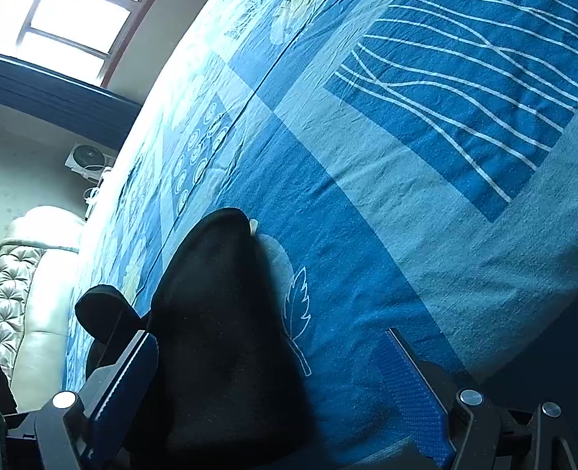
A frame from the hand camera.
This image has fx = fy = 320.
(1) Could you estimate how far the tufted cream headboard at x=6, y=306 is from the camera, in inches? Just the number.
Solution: 43.8
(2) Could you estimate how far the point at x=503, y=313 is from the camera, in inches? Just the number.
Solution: 3.5
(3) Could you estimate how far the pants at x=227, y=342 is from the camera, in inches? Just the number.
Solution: 6.4
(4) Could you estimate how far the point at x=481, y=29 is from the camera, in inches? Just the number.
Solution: 4.7
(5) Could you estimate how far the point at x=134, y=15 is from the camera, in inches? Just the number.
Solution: 86.7
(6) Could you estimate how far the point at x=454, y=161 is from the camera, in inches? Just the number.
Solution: 4.7
